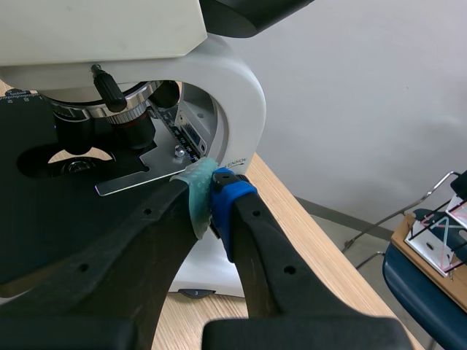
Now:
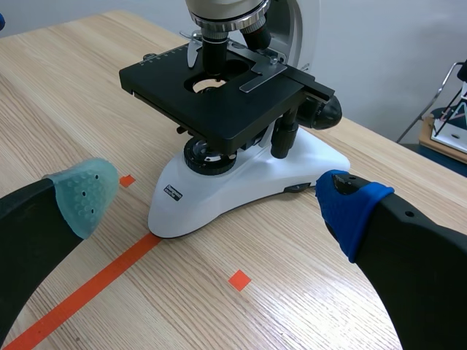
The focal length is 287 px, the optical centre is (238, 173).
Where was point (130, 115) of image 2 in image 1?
hidden
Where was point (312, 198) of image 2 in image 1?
[213, 307]
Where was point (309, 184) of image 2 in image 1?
[214, 291]
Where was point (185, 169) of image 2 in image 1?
hidden
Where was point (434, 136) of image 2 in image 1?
[408, 240]
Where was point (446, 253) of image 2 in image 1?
on the gripper
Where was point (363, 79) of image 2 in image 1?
[359, 154]
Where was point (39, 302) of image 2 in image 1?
out of view
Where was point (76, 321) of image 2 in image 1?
out of view
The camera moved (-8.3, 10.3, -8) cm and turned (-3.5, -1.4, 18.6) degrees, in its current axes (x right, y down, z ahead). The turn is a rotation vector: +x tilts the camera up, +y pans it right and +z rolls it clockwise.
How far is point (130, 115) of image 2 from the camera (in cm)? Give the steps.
Match in image 1: hidden, so can't triangulate
Depth ~ 51.5 cm
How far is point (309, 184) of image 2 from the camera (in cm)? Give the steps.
Match in image 1: (214, 291)
Lens distortion: small
With the camera's turn undone = (214, 291) rotated by (3.5, 1.4, -18.6) degrees = (257, 272)
Shift in y = 272 - 184 = 88 px
Pixels from centre = 272 - 173 = 99 px
Depth = (focal length * move down - pixels from centre * move ahead) / shift = (287 * 10.3 - 99 * (-8)) / 88 = (2956.1 - (-792)) / 88 = 3748.1 / 88 = 42.6 cm
